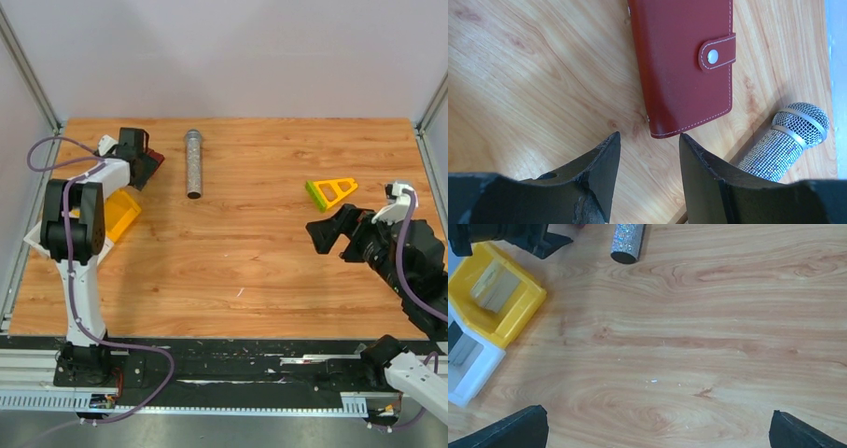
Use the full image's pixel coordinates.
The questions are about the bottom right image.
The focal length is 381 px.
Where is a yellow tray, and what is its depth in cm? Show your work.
Position in the image: (532, 293)
Opposite edges: (468, 327), (515, 263)
Size in the image = sqrt((515 - 468)^2 + (327 - 263)^2) = 79 px
Real size ≈ 12.7 cm
Depth = focal length * real size / size in the image = 381 * 12.7 / 79 = 61.2 cm
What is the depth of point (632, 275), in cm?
56.5
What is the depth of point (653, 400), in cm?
48.2
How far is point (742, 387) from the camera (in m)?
0.429
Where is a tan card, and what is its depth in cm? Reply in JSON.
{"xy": [495, 284], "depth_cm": 67.4}
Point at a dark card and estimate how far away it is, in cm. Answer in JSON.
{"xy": [449, 342], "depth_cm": 69.2}
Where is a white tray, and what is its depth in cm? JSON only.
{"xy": [464, 389], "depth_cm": 62.2}
